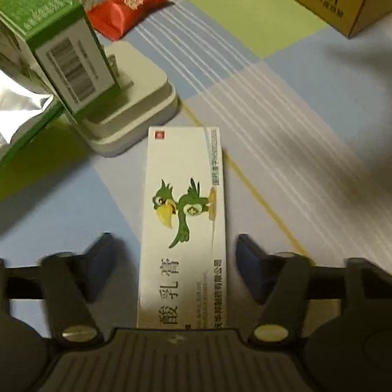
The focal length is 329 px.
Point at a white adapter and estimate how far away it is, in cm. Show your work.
Position in the image: (134, 109)
Endpoints: (77, 132), (158, 66)
Apparent span = sqrt((158 - 77)^2 + (132 - 66)^2) = 104 px
True span ≈ 6.2 cm
Depth = focal length * true span / apparent span = 329 * 6.2 / 104 = 19.6 cm
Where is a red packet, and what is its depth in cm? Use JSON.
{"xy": [126, 5], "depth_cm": 24.7}
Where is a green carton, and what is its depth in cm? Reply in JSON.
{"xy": [60, 43], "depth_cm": 12.9}
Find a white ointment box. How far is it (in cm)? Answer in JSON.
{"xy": [185, 227], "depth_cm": 14.6}
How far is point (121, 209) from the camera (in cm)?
18.0
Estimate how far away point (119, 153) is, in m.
0.195
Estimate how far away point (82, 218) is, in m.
0.178
